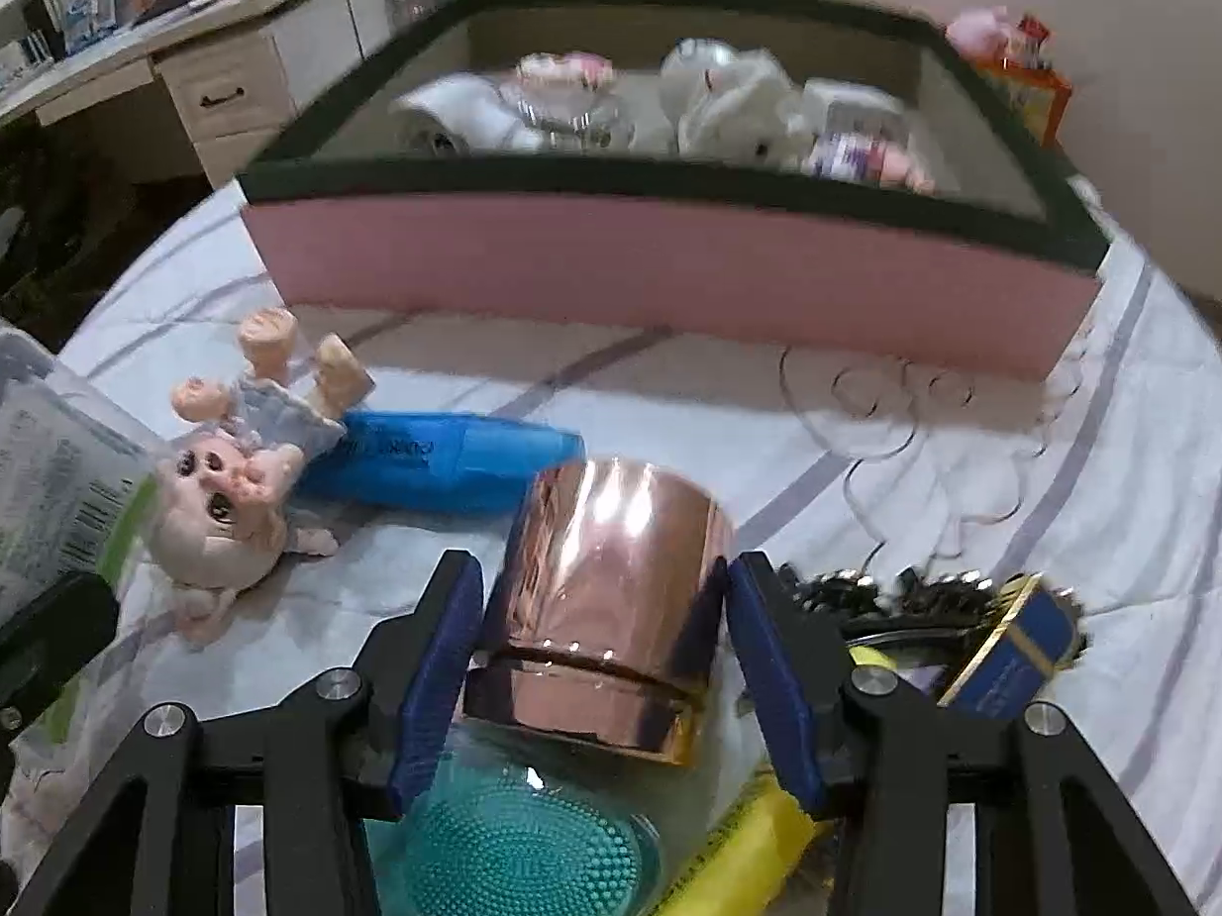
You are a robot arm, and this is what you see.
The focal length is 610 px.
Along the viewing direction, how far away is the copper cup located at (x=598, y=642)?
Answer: 3.7in
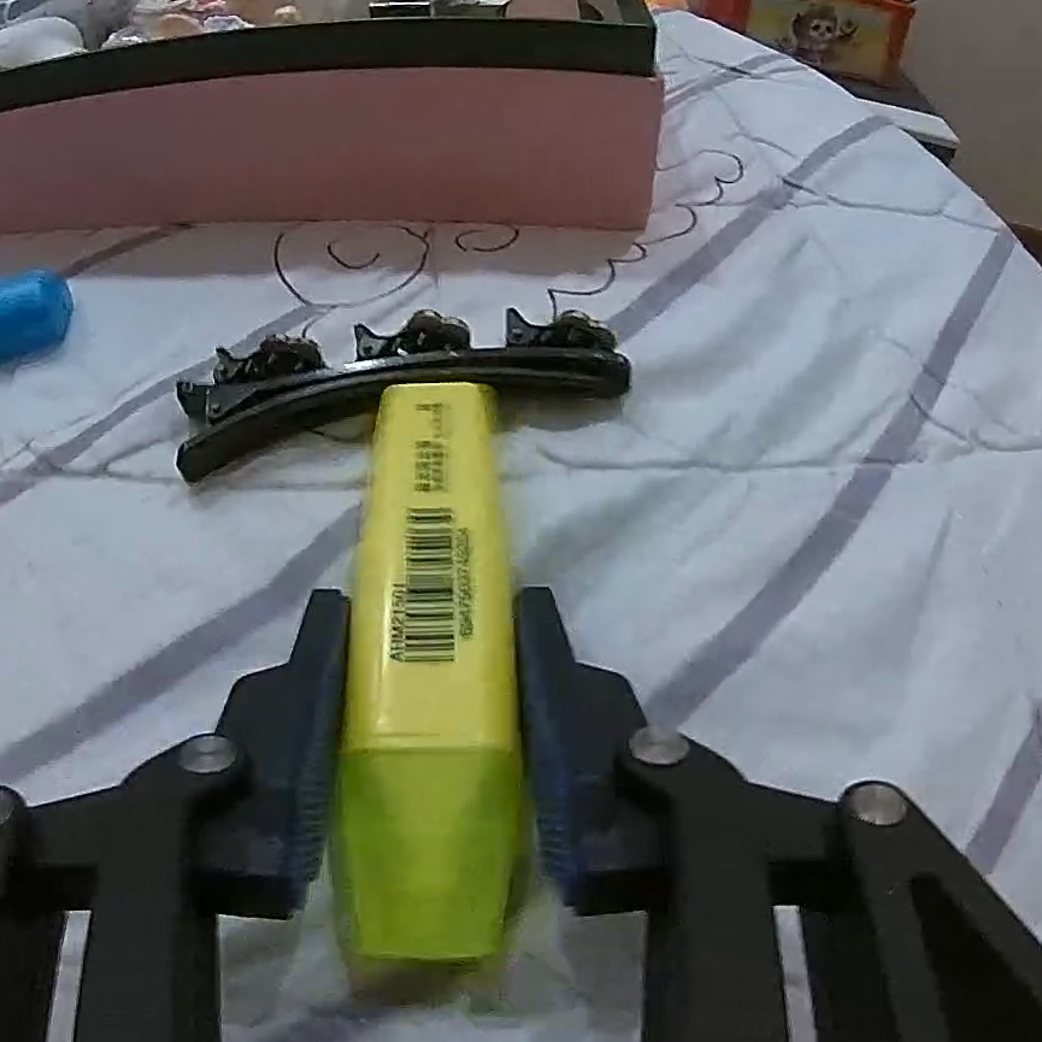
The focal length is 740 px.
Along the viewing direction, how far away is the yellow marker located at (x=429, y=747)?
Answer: 3.6in
